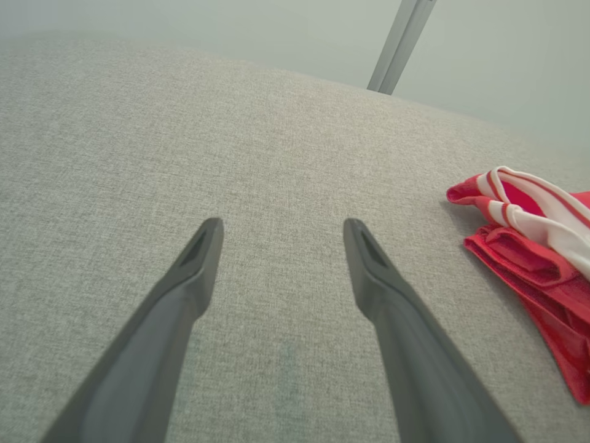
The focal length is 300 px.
- 3D dist the garment located at (557, 245) to pixel (109, 401): 8.6 inches
- real distance pixel (3, 56) to pixel (178, 282): 13.6 inches
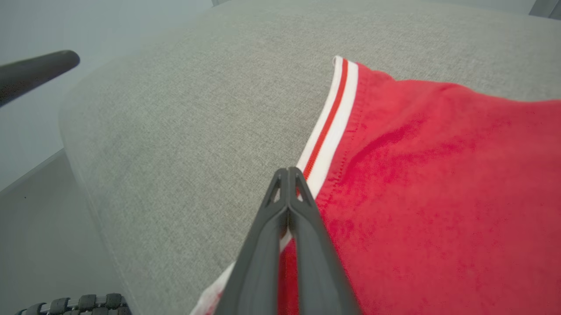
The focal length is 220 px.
- 3D dist pixel (231, 229) to pixel (135, 281): 2.7 inches
- real distance pixel (369, 24) to pixel (259, 78): 5.8 inches
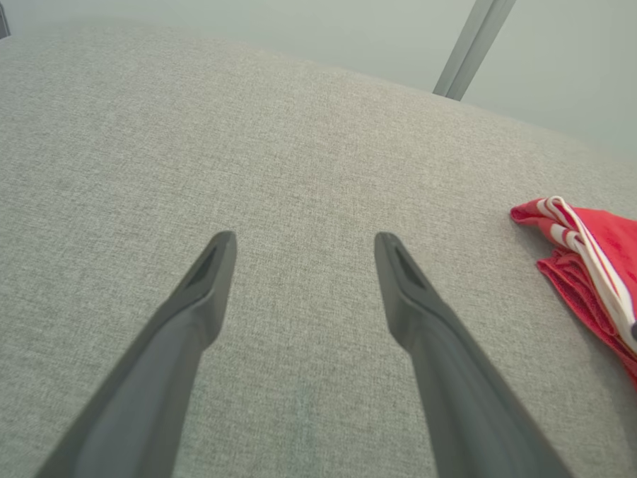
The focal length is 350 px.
- 3D dist pixel (36, 419) to pixel (20, 56): 11.4 inches
- real distance pixel (191, 210) to pixel (375, 399): 5.2 inches
